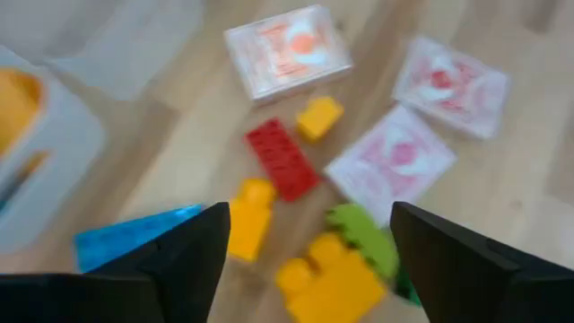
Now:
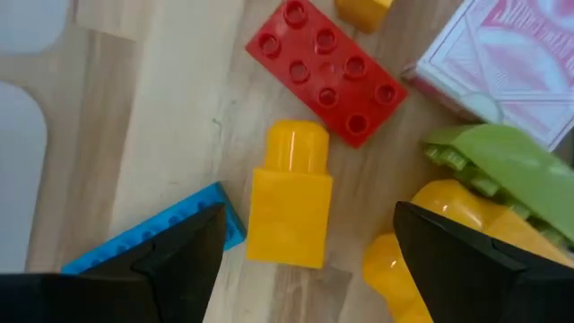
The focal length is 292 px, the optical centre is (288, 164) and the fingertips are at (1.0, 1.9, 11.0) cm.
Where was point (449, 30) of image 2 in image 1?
[344, 156]
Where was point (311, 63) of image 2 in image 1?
[275, 152]
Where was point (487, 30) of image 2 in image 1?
[361, 162]
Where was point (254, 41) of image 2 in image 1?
[250, 133]
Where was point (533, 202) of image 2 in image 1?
[369, 249]
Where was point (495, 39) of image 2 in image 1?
[364, 167]
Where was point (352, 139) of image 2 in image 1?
[287, 196]
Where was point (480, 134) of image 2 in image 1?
[349, 208]
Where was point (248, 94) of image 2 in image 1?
[237, 159]
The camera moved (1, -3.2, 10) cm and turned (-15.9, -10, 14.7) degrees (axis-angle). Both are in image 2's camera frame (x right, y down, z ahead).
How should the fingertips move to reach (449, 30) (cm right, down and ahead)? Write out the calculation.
Same point in image 1: (344, 156)
Lens distortion: small
Without the rotation = (344, 156) rotated by (15.9, 10, -14.7) degrees = (388, 47)
Shift in x = 388 − 449 = -61 px
Pixels from centre = 388 − 288 = 100 px
Depth = (focal length × move right − pixels from centre × move ahead) / shift = (292 × 1 − 100 × 10) / (-61) = (292 − 1000) / (-61) = -708 / (-61) = 11.6 cm
Right of the camera = (x − centre x) × depth / focal length = (449 − 288) × 11.6 / 292 = 6.4 cm
Down from the camera = (y − centre y) × depth / focal length = (30 − 164) × 11.6 / 292 = -5.3 cm
From the fingertips = (right, down, depth) − fingertips = (6.4, -5.3, 11.6) − (1.0, 1.9, 11.0) = (5.4, -7.2, 0.6) cm
Between the fingers? no
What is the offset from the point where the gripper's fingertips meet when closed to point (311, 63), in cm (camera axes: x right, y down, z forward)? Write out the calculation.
Same point in image 1: (275, 152)
Lens distortion: small
Without the rotation = (275, 152) rotated by (15.9, 10, -14.7) degrees = (313, 65)
Shift in x = 313 − 311 = 2 px, too small to triangulate
Depth by eye ≈ 11.8 cm
Right of the camera = (x − centre x) × depth / focal length = (311 − 288) × 11.8 / 292 = 0.9 cm
Down from the camera = (y − centre y) × depth / focal length = (63 − 164) × 11.8 / 292 = -4.1 cm
From the fingertips = (right, down, depth) − fingertips = (0.9, -4.1, 11.8) − (1.0, 1.9, 11.0) = (-0.1, -6.0, 0.8) cm
Between the fingers? no
